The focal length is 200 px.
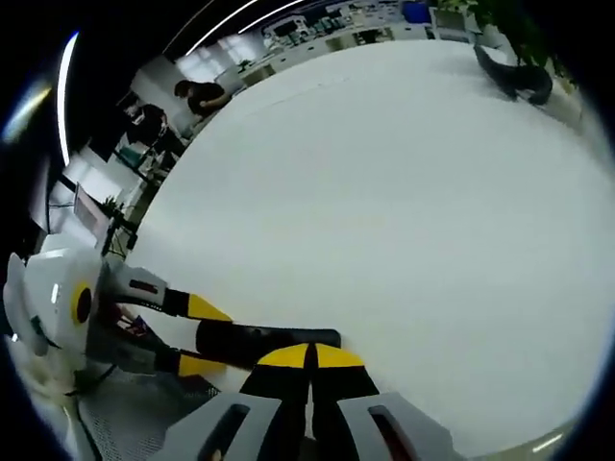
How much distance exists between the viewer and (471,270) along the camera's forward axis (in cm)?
11.3

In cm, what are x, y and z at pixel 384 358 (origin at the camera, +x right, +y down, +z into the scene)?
(5.2, 7.6, 11.6)

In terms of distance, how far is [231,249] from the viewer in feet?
0.76

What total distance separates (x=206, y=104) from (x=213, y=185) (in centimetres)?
182.3

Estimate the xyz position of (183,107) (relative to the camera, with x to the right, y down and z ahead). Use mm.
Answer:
(-1935, -2169, 2105)

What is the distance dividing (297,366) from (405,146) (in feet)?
0.74

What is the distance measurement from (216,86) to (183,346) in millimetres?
2227

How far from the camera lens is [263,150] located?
31.2 cm

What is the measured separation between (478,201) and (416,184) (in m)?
0.06

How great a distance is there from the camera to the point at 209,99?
1.39 m

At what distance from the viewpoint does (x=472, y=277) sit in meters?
0.11

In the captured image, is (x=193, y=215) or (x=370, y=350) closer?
(x=370, y=350)

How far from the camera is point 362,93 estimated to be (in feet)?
0.90

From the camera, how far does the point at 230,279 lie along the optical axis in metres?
0.21

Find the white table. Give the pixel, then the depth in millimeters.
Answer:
(404, 203), 160 millimeters

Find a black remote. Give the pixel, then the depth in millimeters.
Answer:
(264, 339), 144 millimeters

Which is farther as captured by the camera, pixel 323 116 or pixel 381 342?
pixel 323 116

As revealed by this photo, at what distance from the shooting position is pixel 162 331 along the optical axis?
0.767 feet

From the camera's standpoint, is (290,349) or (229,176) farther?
(229,176)
